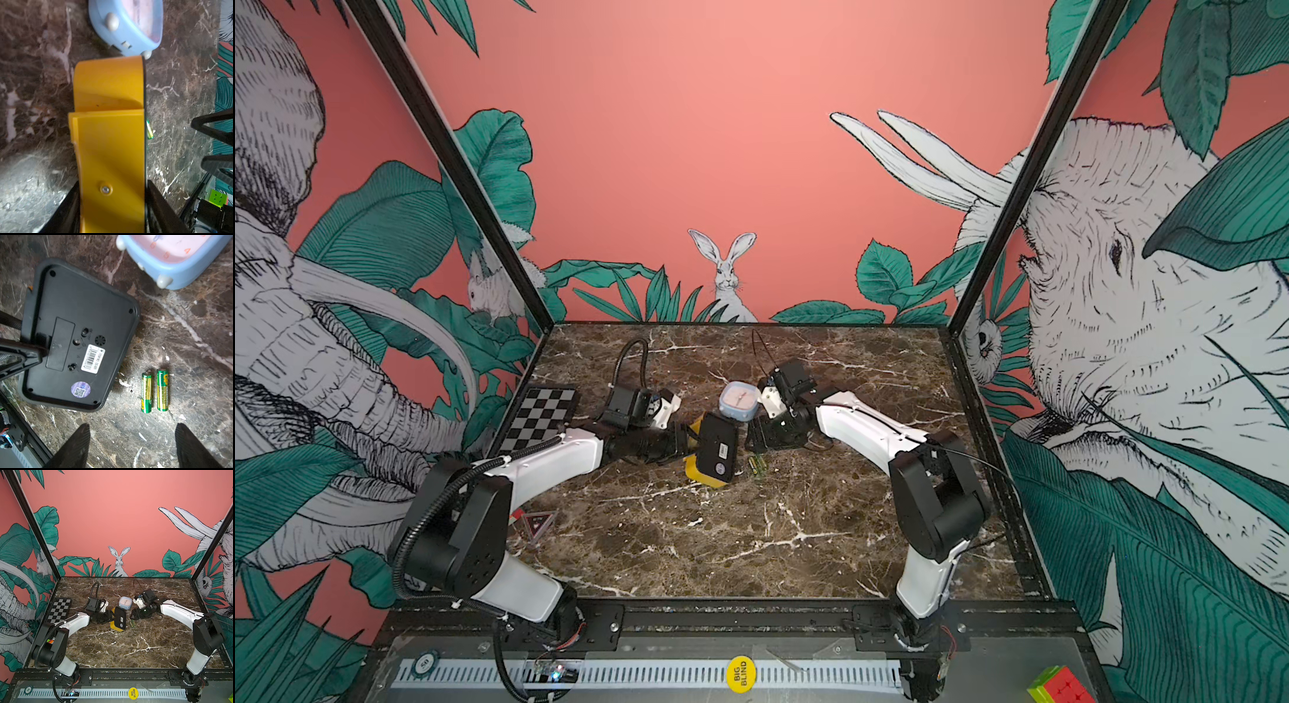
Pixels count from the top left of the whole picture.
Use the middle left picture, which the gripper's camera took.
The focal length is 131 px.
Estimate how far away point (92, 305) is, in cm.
13.4
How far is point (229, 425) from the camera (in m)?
0.140
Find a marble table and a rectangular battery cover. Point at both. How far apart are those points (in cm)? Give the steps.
Marble table: pixel (229, 355), depth ≈ 13.4 cm
Rectangular battery cover: pixel (60, 343), depth ≈ 14.1 cm
Gap across the image ≈ 17.7 cm
Depth gap = 14.1 - 13.4 = 0.7 cm
Distance = √(gap across the image² + depth gap²) = √(17.7² + 0.7²) = 17.7 cm
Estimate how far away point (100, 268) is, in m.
0.189
